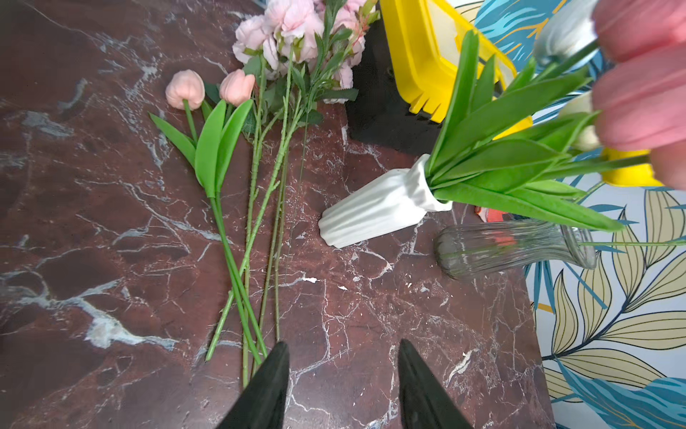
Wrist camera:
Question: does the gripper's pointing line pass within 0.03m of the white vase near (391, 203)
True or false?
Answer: False.

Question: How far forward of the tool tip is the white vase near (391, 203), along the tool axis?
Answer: Still 155mm.

